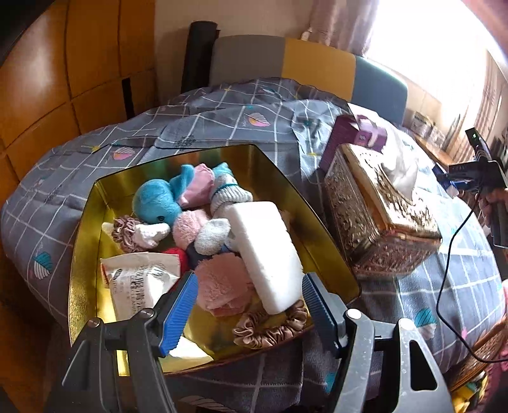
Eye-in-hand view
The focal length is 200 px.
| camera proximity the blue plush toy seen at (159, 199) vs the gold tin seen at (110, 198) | blue plush toy |
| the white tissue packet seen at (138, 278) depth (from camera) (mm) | 139 |
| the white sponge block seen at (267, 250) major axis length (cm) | 9.5 |
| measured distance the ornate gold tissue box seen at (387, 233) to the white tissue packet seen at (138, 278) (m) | 0.219 |
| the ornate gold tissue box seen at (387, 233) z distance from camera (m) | 0.143 |
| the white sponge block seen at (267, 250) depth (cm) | 15.7 |
